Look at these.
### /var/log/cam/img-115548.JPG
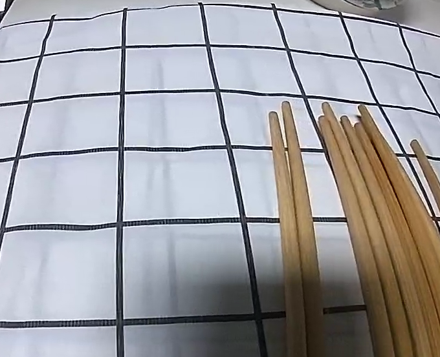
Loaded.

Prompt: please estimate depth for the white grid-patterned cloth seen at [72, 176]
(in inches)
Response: 6.2 inches

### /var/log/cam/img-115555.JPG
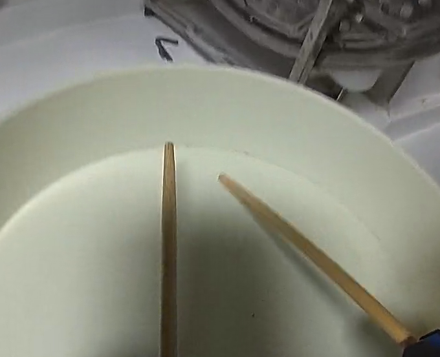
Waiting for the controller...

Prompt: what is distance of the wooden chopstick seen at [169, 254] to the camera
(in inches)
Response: 6.9 inches

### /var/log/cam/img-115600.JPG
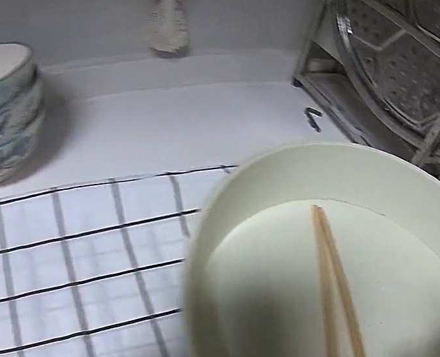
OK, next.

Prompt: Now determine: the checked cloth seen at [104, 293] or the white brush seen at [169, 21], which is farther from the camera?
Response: The white brush

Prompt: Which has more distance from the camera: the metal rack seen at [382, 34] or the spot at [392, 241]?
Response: The metal rack seen at [382, 34]

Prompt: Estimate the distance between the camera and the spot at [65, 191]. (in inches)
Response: 11.5 inches

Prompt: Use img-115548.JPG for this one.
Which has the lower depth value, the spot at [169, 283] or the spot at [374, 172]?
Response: The spot at [169, 283]

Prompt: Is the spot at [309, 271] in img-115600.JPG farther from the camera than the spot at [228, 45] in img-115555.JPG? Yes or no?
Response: No

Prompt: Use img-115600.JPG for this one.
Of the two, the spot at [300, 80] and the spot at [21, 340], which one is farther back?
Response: The spot at [300, 80]

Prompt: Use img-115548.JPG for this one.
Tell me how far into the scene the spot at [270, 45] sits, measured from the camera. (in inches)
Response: 9.0 inches

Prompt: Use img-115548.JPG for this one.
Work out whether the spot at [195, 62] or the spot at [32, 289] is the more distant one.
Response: The spot at [195, 62]

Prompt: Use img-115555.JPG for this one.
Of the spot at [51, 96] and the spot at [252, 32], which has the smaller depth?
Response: The spot at [51, 96]

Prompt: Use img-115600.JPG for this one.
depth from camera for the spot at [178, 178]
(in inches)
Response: 12.6 inches

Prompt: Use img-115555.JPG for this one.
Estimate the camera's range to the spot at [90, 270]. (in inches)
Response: 7.2 inches

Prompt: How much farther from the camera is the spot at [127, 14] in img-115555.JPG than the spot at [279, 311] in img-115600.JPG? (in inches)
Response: 6.2 inches

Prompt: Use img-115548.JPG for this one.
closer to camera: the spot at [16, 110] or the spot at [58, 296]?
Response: The spot at [58, 296]

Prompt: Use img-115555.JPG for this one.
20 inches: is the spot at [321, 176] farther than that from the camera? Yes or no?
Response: No

